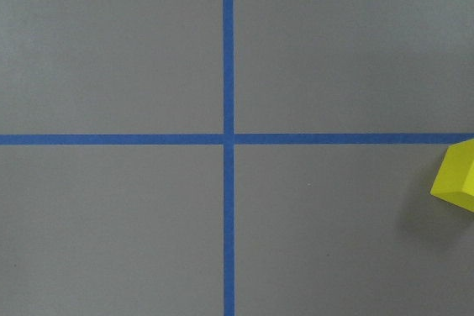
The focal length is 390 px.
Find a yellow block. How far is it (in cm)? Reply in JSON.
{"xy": [456, 176], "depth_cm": 32.6}
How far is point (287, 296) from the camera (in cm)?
36.4
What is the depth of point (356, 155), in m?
0.365
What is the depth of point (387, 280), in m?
0.359
